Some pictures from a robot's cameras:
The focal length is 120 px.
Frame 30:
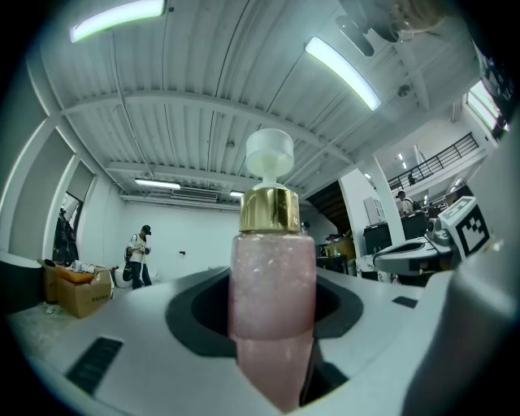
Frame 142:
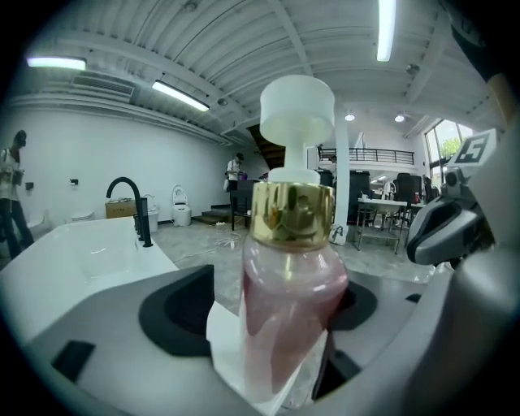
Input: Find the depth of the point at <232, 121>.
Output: 2.92 m, roughly.
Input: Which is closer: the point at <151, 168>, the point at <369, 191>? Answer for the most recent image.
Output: The point at <369, 191>, I think.
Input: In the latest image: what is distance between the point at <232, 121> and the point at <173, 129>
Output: Around 1.58 m.
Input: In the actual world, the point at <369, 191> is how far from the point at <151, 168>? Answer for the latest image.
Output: My estimate is 4.50 m.
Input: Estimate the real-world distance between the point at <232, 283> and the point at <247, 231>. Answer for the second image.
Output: 1.52 m or so.
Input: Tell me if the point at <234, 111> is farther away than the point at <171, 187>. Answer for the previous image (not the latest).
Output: no
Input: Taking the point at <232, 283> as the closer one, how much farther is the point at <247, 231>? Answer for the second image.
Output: Depth difference is 1.51 m.
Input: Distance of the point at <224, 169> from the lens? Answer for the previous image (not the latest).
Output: 2.58 m.
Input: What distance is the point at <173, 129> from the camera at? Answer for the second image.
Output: Roughly 2.42 m.
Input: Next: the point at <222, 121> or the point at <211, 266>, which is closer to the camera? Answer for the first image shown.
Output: The point at <222, 121> is nearer.
